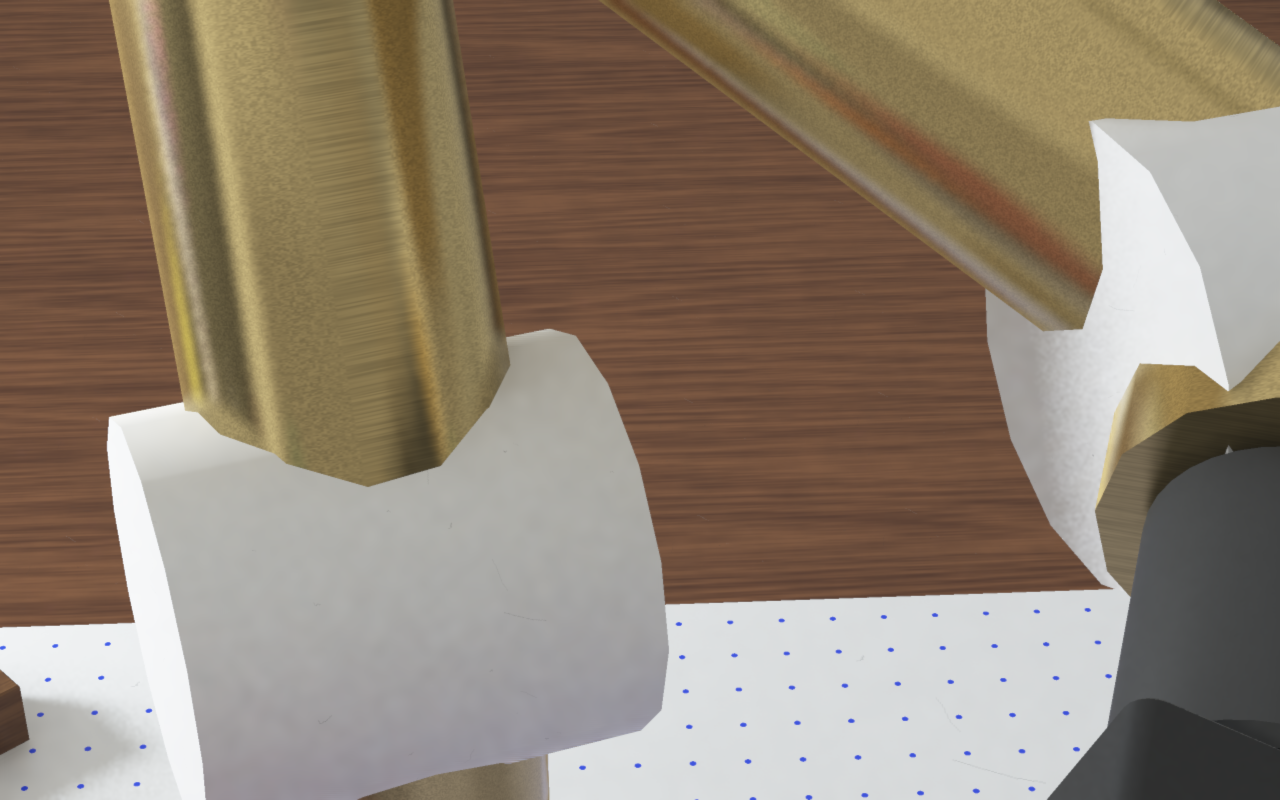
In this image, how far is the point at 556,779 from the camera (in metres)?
0.82

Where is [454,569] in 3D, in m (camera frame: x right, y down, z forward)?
(-0.043, 0.039, 0.585)

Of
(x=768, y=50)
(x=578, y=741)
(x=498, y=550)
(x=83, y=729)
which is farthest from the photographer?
(x=83, y=729)

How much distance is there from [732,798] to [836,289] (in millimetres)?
1689

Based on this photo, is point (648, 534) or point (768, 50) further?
point (648, 534)

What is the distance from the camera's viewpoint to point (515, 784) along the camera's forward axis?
0.64 meters

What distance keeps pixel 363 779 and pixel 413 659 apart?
36 millimetres

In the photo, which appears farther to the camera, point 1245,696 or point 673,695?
point 673,695

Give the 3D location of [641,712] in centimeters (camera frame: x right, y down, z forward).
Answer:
(0.0, 7.6, 62.2)

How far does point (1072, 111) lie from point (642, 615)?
162 mm

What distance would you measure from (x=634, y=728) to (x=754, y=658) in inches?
9.11

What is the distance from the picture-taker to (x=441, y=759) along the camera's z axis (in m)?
0.61

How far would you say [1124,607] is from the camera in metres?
0.89

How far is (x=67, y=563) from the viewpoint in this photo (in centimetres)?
211.9

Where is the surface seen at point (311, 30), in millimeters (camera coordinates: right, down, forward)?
(-73, -82, 567)

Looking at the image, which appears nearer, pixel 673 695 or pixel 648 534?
pixel 648 534

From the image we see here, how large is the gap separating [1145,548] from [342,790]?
208mm

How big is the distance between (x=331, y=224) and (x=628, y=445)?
0.09 meters

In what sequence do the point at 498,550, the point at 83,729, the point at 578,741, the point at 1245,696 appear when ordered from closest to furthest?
the point at 1245,696
the point at 498,550
the point at 578,741
the point at 83,729

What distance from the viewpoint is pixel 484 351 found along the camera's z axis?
0.60 m

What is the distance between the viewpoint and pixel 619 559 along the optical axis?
59.6 cm

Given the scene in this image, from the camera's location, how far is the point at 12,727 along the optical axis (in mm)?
825

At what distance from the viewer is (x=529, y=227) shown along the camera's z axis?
2.58m
